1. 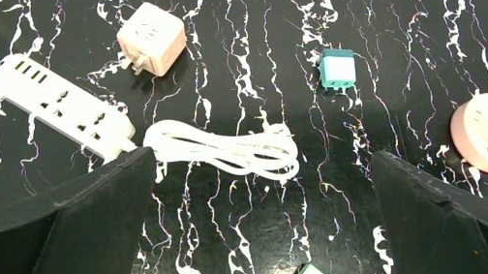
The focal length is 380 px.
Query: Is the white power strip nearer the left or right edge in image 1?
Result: left
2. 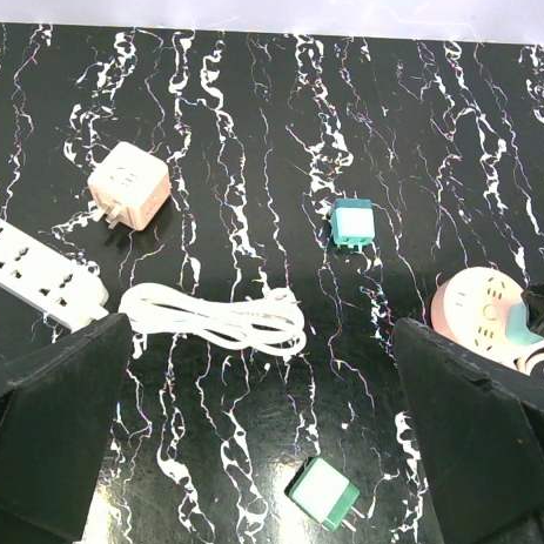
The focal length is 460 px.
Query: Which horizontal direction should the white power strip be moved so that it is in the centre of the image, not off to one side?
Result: right
